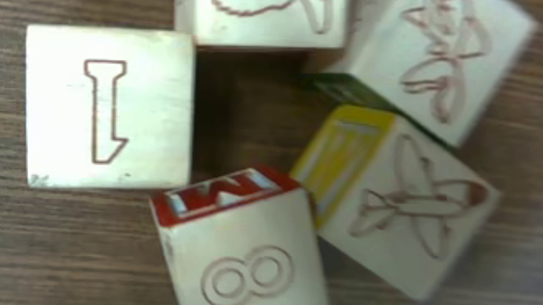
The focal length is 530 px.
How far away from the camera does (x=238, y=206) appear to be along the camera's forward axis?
104mm

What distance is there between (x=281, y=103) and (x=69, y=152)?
2.32 inches

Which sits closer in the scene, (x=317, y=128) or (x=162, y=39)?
(x=162, y=39)

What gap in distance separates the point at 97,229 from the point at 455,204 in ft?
0.27

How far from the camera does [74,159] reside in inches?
3.63

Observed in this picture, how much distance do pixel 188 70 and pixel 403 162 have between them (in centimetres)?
4.8

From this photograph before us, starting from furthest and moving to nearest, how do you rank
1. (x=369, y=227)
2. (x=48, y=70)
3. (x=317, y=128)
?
1. (x=317, y=128)
2. (x=369, y=227)
3. (x=48, y=70)

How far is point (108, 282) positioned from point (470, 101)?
92 millimetres

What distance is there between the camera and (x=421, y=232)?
11.7cm

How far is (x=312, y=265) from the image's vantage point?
4.36 inches

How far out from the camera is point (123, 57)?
0.09m

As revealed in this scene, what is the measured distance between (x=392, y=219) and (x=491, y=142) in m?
0.06

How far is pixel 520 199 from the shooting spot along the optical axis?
0.16 metres

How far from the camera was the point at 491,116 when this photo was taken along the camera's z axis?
0.505 feet

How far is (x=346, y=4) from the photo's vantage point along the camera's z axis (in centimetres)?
10.4

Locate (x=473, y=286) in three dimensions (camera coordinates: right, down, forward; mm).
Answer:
(57, 38, 161)

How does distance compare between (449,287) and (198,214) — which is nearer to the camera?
(198,214)

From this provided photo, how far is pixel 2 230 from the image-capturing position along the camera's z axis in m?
0.12

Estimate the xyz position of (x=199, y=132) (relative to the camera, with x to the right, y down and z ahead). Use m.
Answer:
(-0.018, -0.005, 0.129)

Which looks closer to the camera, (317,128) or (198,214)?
(198,214)

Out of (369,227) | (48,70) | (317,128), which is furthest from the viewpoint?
(317,128)

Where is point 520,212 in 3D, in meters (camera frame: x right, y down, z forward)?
(0.070, 0.017, 0.162)

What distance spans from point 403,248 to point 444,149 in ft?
0.07
